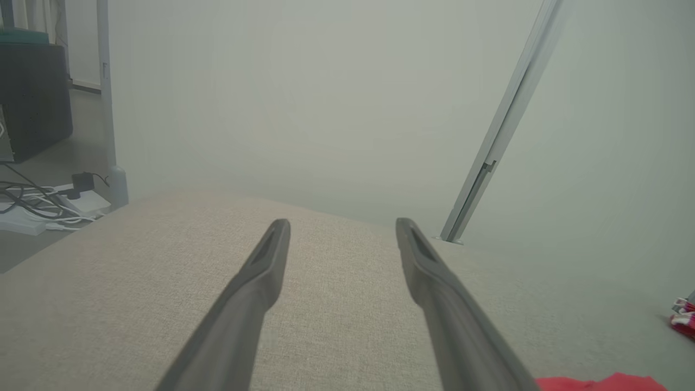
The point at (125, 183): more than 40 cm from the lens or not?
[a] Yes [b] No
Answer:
[a] Yes
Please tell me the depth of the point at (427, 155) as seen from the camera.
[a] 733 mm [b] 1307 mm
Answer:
[a] 733 mm
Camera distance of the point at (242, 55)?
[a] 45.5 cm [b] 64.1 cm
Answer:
[b] 64.1 cm
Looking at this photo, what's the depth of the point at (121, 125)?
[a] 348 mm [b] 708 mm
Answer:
[b] 708 mm
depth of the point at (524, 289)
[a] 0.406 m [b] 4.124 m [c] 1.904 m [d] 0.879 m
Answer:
[a] 0.406 m
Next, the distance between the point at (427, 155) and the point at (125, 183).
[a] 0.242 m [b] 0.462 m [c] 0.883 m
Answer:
[c] 0.883 m
